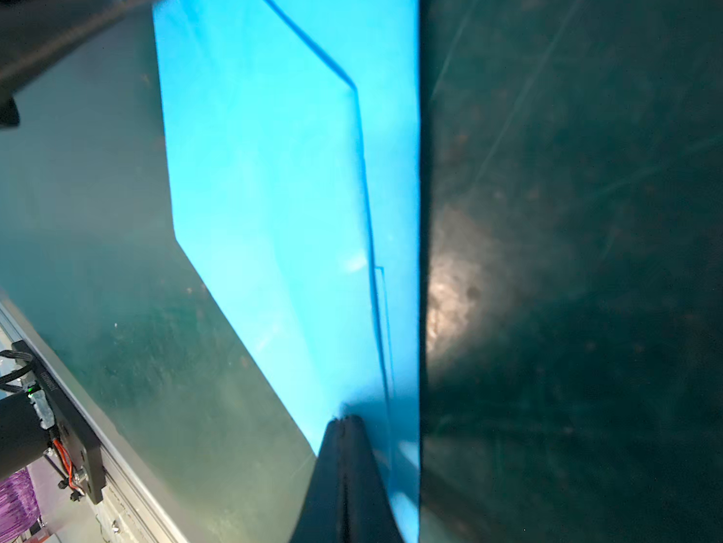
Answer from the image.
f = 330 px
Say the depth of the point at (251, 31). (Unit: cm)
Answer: 7.7cm
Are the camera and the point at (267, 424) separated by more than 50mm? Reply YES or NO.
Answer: YES
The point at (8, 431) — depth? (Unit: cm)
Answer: 26.9cm
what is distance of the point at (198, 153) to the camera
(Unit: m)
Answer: 0.102m
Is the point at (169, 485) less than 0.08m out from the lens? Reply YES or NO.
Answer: NO
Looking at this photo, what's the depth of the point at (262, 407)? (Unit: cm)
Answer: 12.0cm
